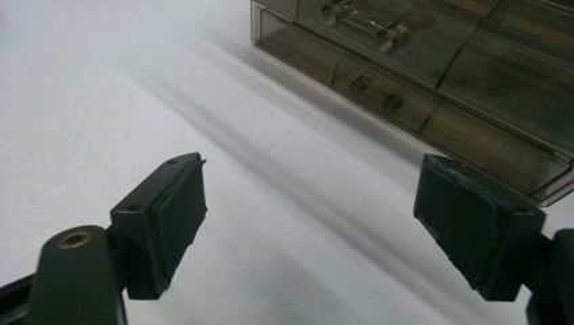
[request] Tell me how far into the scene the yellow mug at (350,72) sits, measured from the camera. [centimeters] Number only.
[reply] Not in frame.
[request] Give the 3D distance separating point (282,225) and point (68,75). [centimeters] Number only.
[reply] 19.1
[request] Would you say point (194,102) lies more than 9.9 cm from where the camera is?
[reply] Yes.
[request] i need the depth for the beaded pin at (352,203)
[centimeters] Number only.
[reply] Not in the image.
